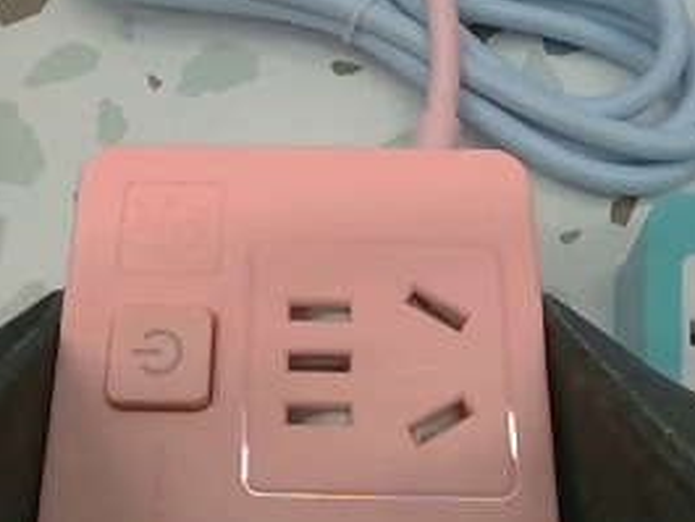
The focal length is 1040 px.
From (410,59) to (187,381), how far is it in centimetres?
14.9

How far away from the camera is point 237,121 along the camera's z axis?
0.26 m

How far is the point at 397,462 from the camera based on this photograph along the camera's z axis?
4.69 inches

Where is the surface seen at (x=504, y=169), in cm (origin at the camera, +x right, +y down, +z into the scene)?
(2.0, -1.2, 13.5)

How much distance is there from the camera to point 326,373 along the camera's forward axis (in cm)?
12.3

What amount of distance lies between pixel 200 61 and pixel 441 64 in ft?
0.23

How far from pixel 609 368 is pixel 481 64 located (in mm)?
146

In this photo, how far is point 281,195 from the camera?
13.2 centimetres

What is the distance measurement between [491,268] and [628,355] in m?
0.02

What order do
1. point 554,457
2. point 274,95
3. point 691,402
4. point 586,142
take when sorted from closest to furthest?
point 691,402
point 554,457
point 586,142
point 274,95

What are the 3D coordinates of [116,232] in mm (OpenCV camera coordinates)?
(-29, -4, 130)

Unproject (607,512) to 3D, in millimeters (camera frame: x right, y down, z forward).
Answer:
(26, 25, 105)

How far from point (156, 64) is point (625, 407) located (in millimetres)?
197

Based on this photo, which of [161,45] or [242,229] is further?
[161,45]

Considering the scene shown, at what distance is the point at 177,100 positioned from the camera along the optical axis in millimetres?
265

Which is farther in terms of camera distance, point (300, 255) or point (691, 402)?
point (300, 255)

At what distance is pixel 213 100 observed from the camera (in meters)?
0.27

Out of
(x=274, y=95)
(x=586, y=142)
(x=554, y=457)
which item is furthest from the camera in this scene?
(x=274, y=95)

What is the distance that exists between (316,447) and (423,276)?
0.03 metres

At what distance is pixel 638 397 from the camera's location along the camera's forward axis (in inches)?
4.11

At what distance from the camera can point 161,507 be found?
11.7 centimetres

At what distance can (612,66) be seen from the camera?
0.864 ft
